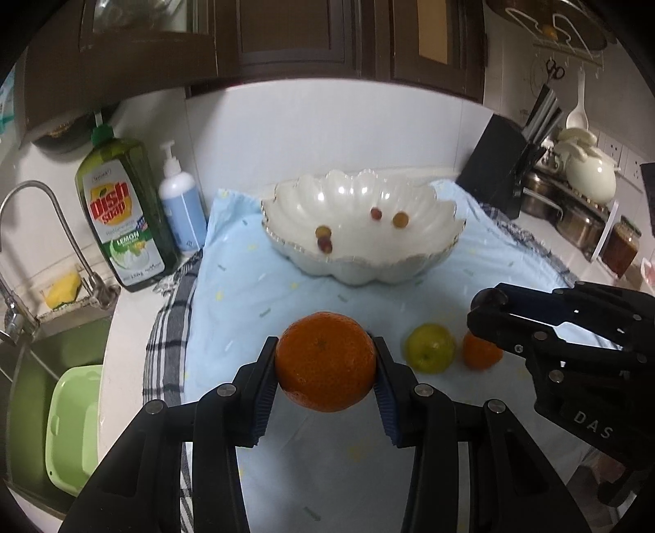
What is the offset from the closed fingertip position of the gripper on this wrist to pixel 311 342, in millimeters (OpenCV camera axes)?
(-5, -10, -36)

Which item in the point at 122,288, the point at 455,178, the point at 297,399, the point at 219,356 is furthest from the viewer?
the point at 455,178

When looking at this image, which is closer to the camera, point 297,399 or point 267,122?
point 297,399

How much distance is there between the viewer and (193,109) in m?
0.28

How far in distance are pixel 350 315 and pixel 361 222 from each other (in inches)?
7.86

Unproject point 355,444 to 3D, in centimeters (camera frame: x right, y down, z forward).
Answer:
(2.5, 13.1, 16.8)

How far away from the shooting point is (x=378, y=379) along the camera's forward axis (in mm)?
97

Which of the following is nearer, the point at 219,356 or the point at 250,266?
the point at 219,356

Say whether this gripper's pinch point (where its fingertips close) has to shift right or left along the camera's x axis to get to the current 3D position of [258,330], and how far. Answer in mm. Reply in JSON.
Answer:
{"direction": "left", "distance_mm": 69}

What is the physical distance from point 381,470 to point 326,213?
0.38 metres

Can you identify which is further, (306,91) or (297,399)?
(306,91)

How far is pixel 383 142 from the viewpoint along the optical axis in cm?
44.4

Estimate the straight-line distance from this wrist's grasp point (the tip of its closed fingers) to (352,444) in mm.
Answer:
106

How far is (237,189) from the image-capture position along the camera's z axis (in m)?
0.40

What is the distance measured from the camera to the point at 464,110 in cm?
44.5

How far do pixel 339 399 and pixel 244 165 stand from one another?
0.40 m

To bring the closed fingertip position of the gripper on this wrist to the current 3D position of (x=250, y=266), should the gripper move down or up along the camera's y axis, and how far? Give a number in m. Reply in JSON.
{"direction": "up", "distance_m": 0.051}

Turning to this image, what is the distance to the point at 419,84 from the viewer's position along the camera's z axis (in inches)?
17.07

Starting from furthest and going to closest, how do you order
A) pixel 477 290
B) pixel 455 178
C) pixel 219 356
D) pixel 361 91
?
pixel 455 178 > pixel 361 91 > pixel 477 290 > pixel 219 356

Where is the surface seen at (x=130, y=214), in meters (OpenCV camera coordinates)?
(-0.251, -0.082, 0.246)

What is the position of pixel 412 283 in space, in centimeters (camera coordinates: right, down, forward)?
(11.0, 0.6, 30.4)

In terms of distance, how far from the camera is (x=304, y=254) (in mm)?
252

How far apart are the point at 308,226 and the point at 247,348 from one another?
0.23 meters

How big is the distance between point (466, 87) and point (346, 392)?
788mm

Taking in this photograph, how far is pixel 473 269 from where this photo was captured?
32.4 cm

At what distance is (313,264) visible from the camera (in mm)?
266

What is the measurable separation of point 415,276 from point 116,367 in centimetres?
39.8
